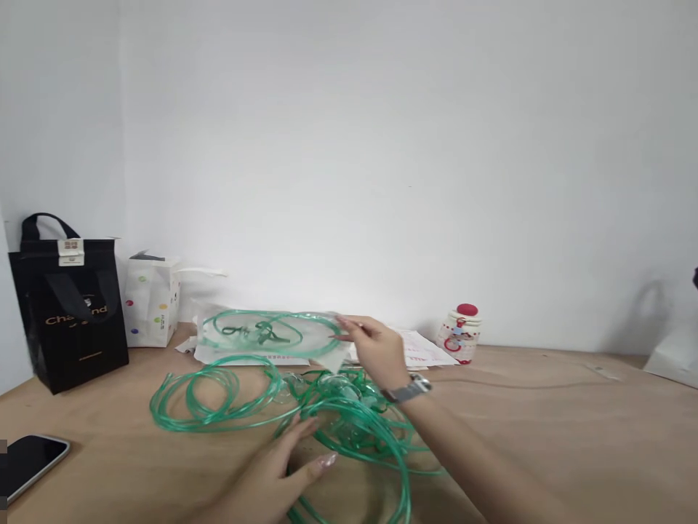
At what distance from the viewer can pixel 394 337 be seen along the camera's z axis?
306mm

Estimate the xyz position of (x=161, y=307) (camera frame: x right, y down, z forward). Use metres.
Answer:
(-0.397, 0.132, 0.405)

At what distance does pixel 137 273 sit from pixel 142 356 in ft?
0.771

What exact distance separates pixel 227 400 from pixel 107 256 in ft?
1.235

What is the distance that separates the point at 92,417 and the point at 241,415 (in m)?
0.213

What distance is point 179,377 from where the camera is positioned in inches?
13.29

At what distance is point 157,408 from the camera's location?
285 mm

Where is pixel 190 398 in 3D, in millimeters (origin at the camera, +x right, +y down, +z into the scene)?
(-258, 304, 323)

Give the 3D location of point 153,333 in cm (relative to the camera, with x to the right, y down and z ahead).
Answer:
(-42.0, 21.0, 40.5)

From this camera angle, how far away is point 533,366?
2.341ft

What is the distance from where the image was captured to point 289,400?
1.246ft

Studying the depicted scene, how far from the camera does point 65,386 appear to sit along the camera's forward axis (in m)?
0.257

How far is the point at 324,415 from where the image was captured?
369 mm

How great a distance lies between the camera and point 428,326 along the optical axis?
749 mm

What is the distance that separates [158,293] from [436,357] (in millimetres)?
640

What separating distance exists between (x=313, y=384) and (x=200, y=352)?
23.8cm

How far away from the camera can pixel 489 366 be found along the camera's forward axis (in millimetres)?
660
